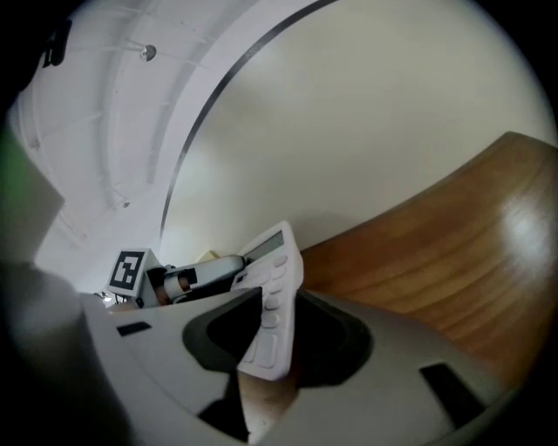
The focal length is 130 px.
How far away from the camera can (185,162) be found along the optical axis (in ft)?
0.609

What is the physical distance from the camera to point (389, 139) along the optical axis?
4.09 inches

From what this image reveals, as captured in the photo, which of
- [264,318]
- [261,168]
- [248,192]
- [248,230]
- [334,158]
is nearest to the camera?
[264,318]

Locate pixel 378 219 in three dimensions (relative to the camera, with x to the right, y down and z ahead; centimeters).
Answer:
(13.0, -0.5, 15.0)

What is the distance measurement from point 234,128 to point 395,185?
213 mm

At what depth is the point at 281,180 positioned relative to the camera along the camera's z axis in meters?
0.166

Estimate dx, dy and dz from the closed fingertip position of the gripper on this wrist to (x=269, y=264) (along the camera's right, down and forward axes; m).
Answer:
(-0.004, -0.010, 0.026)

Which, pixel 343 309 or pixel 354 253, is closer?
pixel 343 309

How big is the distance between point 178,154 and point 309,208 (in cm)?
23.9

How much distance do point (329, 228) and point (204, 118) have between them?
9.44 inches

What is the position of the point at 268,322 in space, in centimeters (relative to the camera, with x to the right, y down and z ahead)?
(-0.9, 7.8, 8.9)

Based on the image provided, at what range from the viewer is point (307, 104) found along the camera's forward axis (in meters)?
0.110

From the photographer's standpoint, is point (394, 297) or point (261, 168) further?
point (261, 168)

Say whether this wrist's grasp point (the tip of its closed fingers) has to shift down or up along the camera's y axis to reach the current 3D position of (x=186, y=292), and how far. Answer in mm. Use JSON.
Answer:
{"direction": "down", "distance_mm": 36}

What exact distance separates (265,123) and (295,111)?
0.037 meters

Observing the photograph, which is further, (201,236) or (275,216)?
(201,236)

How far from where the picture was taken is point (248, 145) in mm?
151

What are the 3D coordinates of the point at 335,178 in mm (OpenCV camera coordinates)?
(66, -54, 146)

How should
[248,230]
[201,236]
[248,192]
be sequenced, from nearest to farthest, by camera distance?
[248,192], [248,230], [201,236]

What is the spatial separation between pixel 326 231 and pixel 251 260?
11.5cm

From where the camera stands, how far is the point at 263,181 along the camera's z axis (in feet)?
0.566

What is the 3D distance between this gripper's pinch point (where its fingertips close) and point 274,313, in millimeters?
24

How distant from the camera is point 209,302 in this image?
0.068 metres

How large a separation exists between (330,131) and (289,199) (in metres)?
0.098

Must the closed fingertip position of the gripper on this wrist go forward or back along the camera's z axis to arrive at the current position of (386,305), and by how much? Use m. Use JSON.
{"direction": "back", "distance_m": 0.028}

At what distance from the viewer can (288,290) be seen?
8.9cm

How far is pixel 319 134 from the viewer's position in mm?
125
